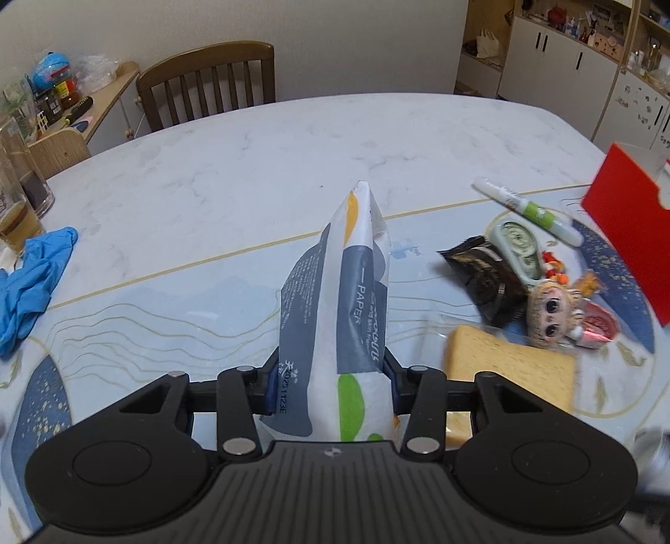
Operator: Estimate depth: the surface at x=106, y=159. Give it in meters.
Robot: 0.375 meters
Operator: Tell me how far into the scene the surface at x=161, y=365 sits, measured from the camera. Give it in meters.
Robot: 0.197 meters
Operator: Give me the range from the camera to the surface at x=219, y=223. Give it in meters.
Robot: 0.280 meters
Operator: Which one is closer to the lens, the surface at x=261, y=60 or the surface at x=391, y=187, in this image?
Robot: the surface at x=391, y=187
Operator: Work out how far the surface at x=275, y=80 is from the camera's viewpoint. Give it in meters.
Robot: 0.939 meters
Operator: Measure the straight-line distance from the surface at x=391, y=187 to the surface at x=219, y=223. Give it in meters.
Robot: 0.177 meters
